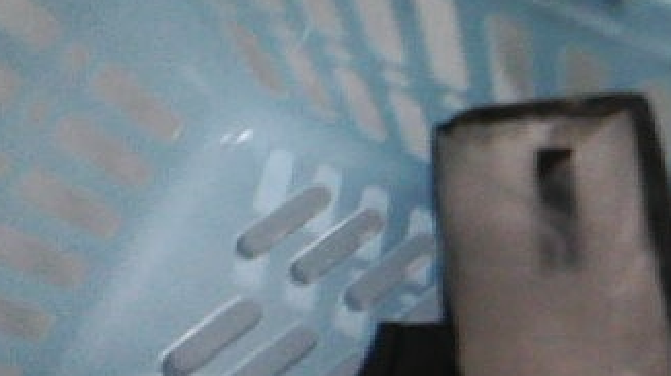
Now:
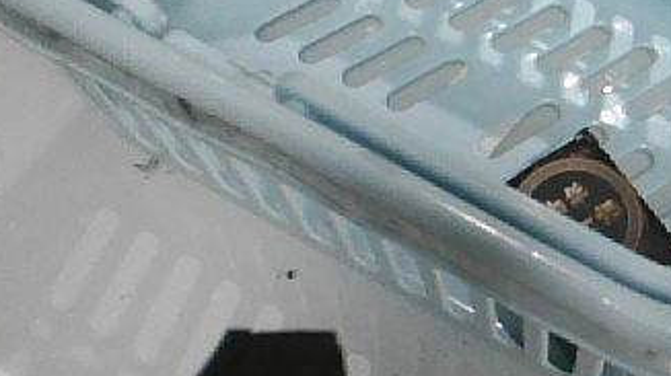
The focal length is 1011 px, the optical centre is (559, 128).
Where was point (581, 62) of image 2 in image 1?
hidden
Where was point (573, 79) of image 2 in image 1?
out of view
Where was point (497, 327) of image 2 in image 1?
out of view
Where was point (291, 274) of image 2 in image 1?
out of view
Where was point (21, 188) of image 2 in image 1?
out of view
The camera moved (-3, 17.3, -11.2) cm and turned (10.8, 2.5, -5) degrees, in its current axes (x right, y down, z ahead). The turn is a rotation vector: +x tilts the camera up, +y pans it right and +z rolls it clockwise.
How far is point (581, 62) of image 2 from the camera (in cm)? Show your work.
In image 1: hidden, so can't triangulate
Estimated depth: about 43.2 cm
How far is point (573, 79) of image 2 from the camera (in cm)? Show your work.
In image 1: out of view, so can't triangulate
Estimated depth: about 42.8 cm
